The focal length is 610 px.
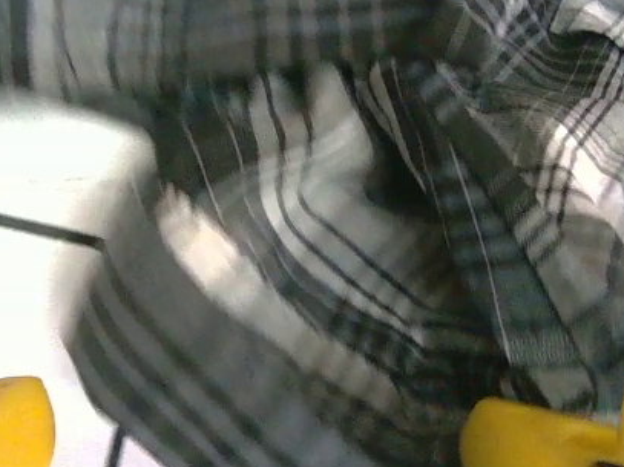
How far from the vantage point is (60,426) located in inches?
7.07

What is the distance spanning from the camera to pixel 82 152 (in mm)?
185

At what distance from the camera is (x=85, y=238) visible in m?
0.185

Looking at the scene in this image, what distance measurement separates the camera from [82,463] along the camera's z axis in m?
0.182

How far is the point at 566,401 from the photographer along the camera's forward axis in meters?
0.169

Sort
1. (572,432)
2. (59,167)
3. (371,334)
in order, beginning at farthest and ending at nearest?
1. (371,334)
2. (59,167)
3. (572,432)

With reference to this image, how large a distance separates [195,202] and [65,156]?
0.042 metres

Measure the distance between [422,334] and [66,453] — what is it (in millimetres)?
115

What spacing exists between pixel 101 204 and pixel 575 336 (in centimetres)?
14.5

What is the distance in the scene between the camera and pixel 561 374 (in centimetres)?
17.1

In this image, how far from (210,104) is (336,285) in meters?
0.071

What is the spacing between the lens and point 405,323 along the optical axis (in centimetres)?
20.8

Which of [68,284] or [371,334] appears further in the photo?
[371,334]

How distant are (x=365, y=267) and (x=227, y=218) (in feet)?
0.169

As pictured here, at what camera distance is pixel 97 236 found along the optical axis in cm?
18.7

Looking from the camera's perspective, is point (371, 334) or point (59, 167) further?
point (371, 334)

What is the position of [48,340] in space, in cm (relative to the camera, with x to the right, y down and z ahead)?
(-7.6, 3.1, 17.8)

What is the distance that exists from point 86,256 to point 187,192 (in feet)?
0.119

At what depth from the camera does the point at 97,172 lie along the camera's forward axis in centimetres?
18.7

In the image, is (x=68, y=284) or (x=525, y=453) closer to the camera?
(x=525, y=453)

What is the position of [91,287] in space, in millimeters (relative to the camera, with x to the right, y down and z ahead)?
(-65, 16, 181)

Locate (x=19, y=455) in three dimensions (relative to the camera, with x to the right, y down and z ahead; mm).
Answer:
(-42, 31, 89)

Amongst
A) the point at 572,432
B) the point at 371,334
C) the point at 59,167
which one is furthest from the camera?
the point at 371,334
